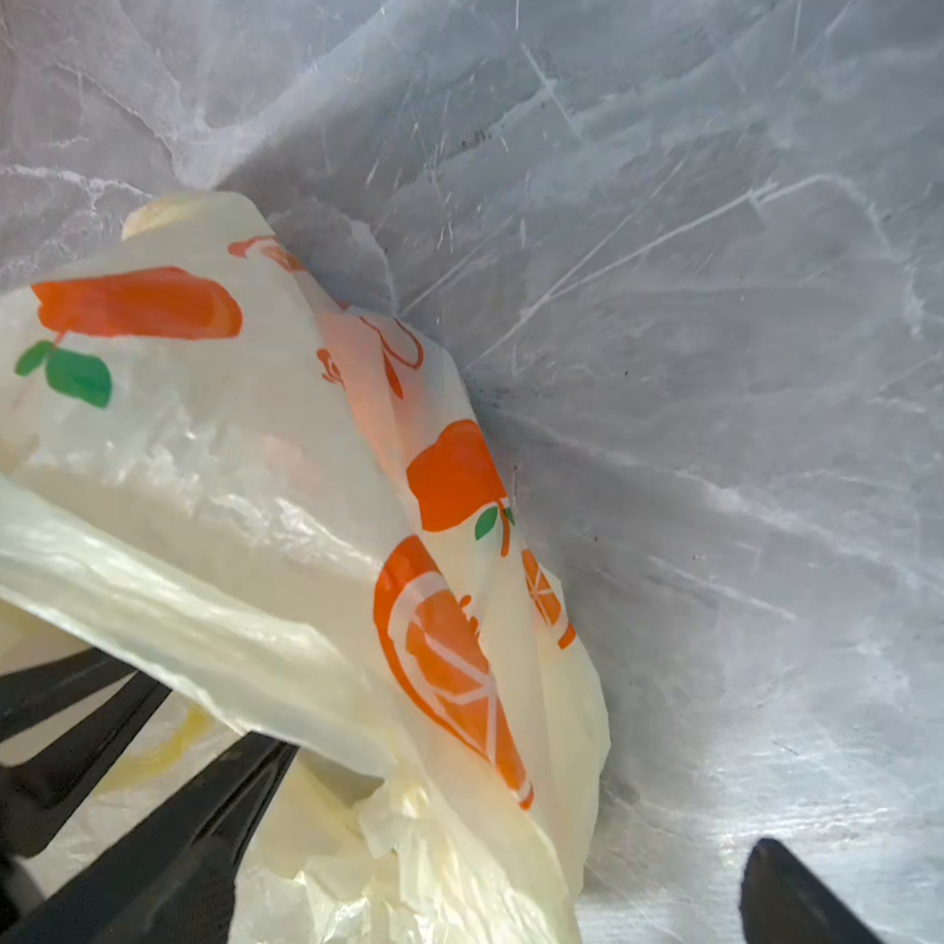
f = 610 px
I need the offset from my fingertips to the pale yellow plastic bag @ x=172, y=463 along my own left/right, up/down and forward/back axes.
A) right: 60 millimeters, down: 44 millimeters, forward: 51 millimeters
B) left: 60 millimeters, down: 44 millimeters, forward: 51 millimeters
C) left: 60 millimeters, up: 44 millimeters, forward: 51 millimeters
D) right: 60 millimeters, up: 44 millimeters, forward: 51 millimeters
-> C) left: 60 millimeters, up: 44 millimeters, forward: 51 millimeters
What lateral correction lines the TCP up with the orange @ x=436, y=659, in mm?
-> Left: 8 millimeters.
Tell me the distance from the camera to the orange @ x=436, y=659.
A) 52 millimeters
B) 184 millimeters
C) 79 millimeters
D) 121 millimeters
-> D) 121 millimeters
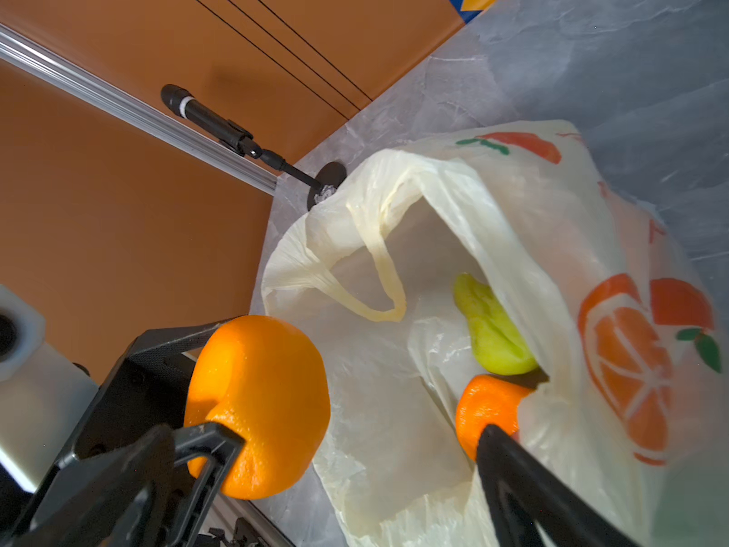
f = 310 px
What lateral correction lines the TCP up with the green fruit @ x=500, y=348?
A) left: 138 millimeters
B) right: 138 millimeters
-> B) right: 138 millimeters
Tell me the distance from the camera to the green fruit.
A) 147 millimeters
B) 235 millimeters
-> B) 235 millimeters
